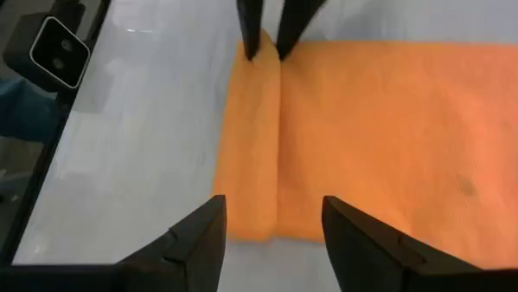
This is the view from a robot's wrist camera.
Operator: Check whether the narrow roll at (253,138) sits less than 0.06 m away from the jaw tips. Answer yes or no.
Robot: No.
